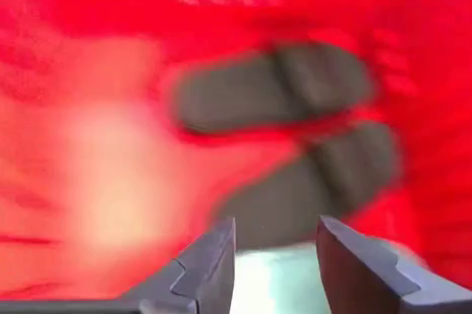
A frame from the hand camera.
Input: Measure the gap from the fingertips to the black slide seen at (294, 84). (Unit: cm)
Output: 32.1
